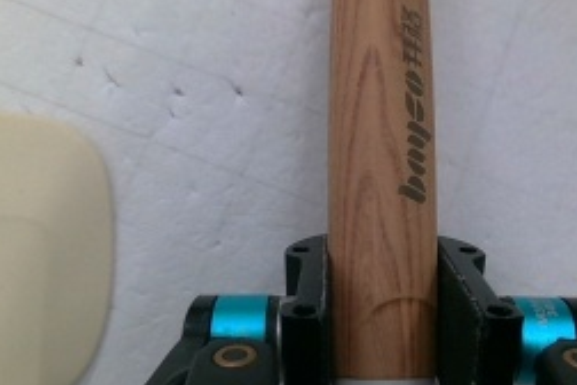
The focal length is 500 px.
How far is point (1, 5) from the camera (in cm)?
12.0
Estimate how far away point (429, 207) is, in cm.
8.6
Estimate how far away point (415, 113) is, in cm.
8.6
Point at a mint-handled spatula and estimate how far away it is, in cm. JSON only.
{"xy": [3, 264], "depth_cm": 10.5}
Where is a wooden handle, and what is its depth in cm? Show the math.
Position in the image: (381, 120)
Opposite edges: (330, 181), (433, 181)
Apparent size = 433 - 330 = 103 px
Physical size: about 1.8 cm
Distance from the camera = focal length * physical size / apparent size = 500 * 1.8 / 103 = 8.7 cm
